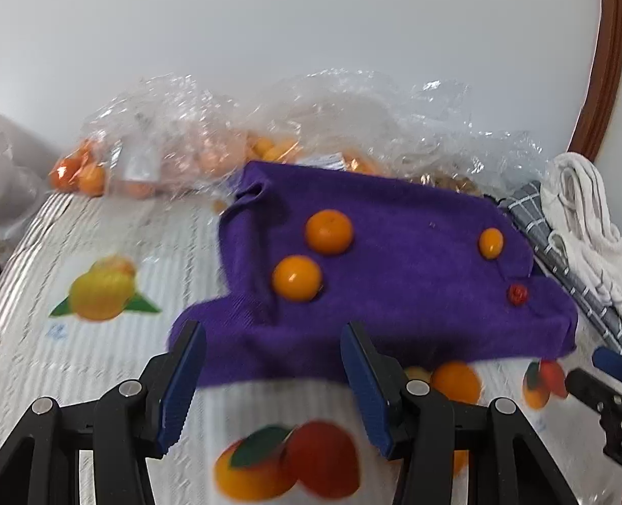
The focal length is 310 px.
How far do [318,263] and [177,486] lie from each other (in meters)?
0.198

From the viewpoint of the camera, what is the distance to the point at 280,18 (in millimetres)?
311

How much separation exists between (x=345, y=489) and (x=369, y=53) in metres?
0.463

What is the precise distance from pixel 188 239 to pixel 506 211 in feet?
1.420

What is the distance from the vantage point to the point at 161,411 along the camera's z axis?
6.5 centimetres

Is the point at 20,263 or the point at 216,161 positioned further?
the point at 216,161

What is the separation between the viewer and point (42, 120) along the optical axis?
31.0cm

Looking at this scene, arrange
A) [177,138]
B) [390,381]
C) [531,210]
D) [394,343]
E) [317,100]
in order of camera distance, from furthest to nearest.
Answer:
1. [531,210]
2. [317,100]
3. [177,138]
4. [394,343]
5. [390,381]

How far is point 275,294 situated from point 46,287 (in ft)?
0.613

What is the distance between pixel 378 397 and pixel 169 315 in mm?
170

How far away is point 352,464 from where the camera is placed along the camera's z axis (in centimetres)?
15.2

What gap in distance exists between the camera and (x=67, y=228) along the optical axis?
0.231 meters

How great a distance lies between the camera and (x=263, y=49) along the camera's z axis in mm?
335

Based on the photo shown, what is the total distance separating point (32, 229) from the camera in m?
0.218

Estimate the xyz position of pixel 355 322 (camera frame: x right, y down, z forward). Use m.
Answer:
(0.016, 0.025, 0.109)

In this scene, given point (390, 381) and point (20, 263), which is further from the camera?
point (20, 263)

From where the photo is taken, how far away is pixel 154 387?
7.2 centimetres

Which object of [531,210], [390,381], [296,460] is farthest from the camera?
[531,210]

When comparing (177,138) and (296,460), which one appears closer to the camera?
(296,460)

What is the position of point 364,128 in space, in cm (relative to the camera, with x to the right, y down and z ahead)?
(6.8, -15.0, 35.9)

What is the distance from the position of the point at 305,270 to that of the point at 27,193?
0.410 metres

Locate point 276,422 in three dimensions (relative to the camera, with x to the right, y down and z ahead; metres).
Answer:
(-0.018, 0.100, 0.164)

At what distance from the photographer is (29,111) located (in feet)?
0.958
